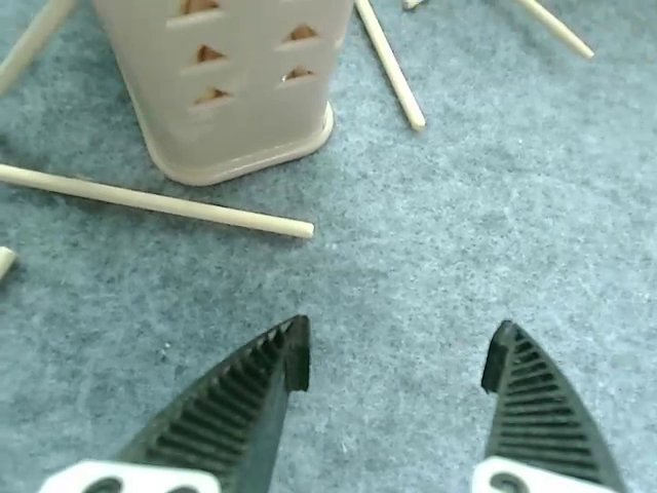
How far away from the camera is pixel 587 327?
0.181 m

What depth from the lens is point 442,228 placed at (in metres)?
0.185

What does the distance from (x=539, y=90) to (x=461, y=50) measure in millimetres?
41

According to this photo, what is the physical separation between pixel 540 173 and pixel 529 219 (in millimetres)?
24

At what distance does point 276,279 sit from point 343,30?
85mm

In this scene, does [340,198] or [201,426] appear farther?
[340,198]

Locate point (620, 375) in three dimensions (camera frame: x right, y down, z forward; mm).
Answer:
(106, 49, 177)

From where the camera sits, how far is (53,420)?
0.141 metres

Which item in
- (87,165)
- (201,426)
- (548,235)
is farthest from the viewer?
(548,235)

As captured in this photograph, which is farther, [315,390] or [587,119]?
[587,119]

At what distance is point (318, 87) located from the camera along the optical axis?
0.151 metres

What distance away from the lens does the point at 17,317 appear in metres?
0.149

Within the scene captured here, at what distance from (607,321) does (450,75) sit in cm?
12.4

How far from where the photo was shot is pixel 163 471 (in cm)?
7.4

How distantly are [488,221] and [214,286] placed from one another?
0.363ft

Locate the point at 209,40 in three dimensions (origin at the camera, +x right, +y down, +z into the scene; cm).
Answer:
(-3.2, -5.0, 11.3)

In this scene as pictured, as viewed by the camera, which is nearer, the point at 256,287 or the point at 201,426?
the point at 201,426

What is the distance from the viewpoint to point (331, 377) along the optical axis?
15.9cm

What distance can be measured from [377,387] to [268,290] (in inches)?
2.01

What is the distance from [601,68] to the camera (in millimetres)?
228

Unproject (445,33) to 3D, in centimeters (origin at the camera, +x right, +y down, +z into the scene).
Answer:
(4.9, -10.0, 22.0)

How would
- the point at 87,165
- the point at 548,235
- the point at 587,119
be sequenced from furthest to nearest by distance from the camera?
the point at 587,119 → the point at 548,235 → the point at 87,165

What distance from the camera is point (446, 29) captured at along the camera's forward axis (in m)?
0.220
